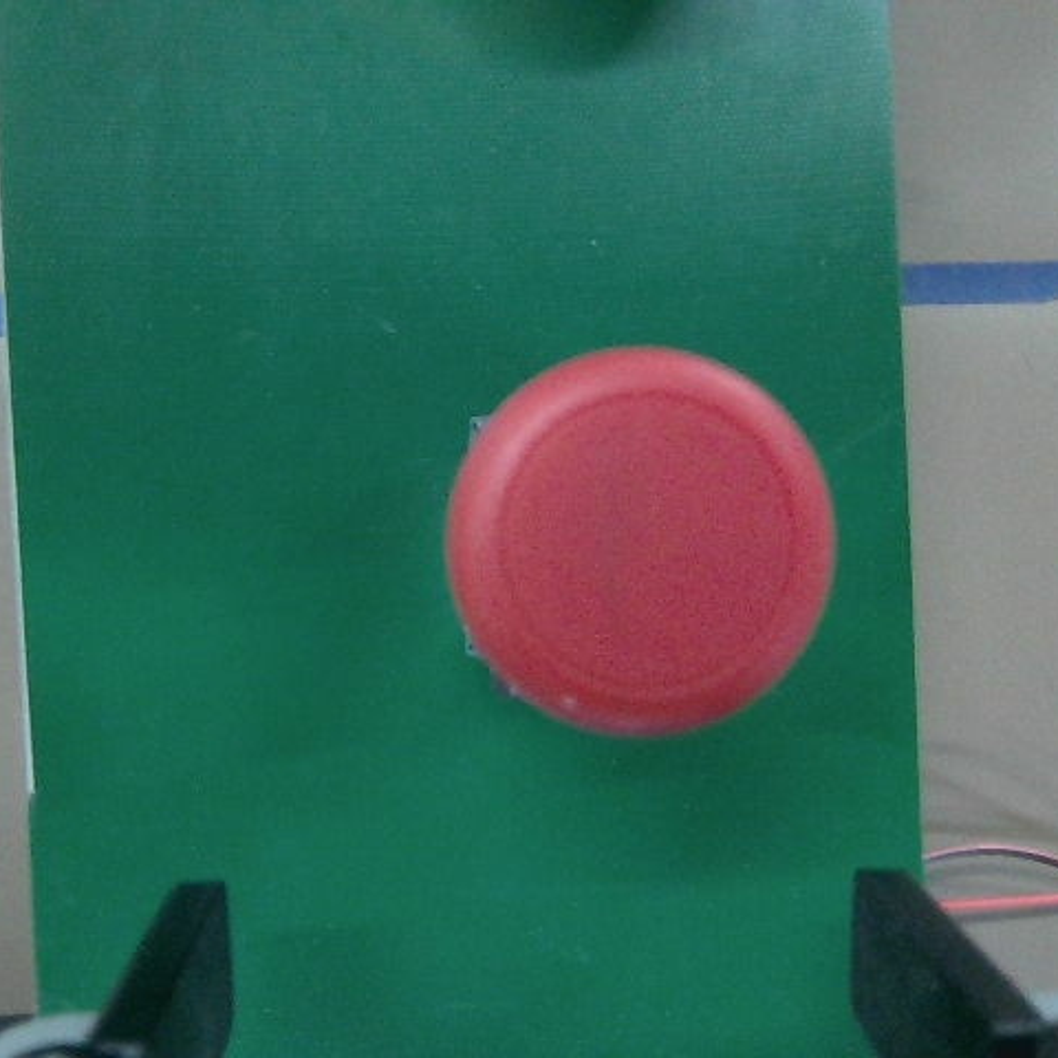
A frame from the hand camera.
Query: Width across the red cap at [640, 536], please.
Options: 2.7 cm | 4.0 cm | 5.7 cm
Result: 5.7 cm
